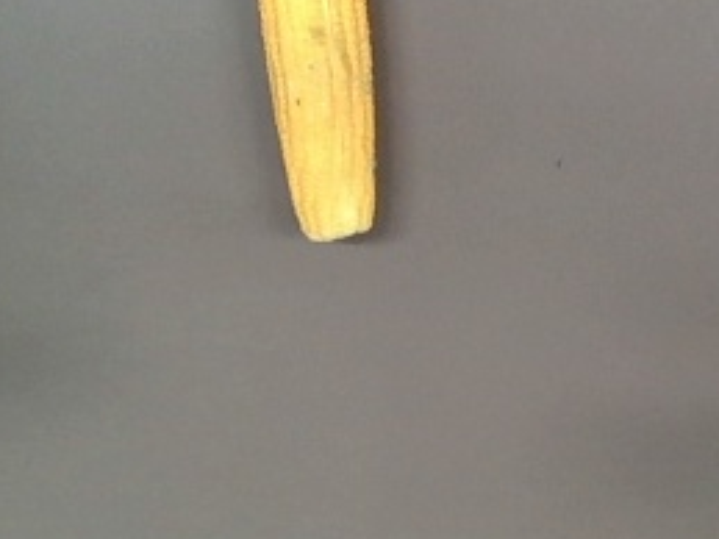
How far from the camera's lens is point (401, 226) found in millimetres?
578

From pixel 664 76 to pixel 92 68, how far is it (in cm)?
29.8

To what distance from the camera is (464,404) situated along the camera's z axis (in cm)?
59.8

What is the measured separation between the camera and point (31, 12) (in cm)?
57.7

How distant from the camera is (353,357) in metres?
0.600

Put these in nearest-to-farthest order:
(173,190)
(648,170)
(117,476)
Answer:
(648,170), (173,190), (117,476)

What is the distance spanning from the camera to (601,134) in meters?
0.551

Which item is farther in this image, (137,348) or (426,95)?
(137,348)

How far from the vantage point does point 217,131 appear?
579mm

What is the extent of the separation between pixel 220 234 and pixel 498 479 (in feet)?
0.672

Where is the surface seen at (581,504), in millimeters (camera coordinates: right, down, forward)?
(127, 133, 603)

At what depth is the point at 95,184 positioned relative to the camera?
59.6 centimetres

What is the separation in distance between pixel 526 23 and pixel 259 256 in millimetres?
189

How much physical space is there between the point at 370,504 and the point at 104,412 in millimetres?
157

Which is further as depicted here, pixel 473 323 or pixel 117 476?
pixel 117 476

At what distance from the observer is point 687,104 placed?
54.1 cm

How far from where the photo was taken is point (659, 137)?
54.8 centimetres

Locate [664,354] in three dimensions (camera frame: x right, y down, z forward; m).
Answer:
(0.168, 0.047, 0.576)

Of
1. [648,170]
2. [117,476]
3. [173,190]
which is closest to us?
[648,170]

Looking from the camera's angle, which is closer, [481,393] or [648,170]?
[648,170]

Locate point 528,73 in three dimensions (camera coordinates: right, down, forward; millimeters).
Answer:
(88, -102, 549)

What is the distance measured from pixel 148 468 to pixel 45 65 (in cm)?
22.9

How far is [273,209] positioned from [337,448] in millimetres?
139
